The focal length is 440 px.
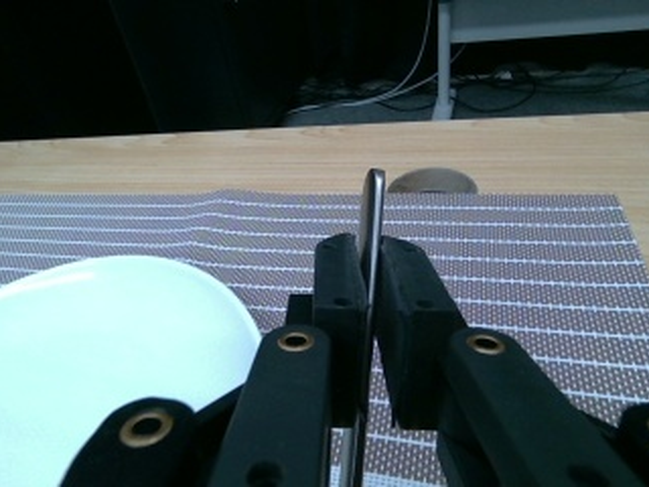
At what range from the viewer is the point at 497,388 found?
0.198ft

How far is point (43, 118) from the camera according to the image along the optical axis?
1269mm

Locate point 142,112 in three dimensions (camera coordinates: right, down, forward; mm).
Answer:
(-567, -409, 1376)

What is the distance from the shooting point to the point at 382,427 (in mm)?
148

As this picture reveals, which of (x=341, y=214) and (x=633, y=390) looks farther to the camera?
(x=341, y=214)

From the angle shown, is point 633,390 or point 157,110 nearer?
point 633,390

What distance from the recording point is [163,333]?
195 mm

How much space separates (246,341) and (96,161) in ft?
0.889

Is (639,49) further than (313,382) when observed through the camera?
Yes

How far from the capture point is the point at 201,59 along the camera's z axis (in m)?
1.324

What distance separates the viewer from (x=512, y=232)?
212 mm

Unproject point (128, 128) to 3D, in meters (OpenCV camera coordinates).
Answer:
(-0.619, -0.363, 1.392)

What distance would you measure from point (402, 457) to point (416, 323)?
8.9 centimetres

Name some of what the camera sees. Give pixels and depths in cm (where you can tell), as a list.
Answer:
- thin metal utensil [370, 216]
- striped placemat [530, 252]: 20.1 cm

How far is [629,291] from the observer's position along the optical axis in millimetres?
174

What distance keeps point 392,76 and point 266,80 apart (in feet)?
1.874

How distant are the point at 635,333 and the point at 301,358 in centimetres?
15.2

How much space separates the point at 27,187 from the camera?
0.349 meters
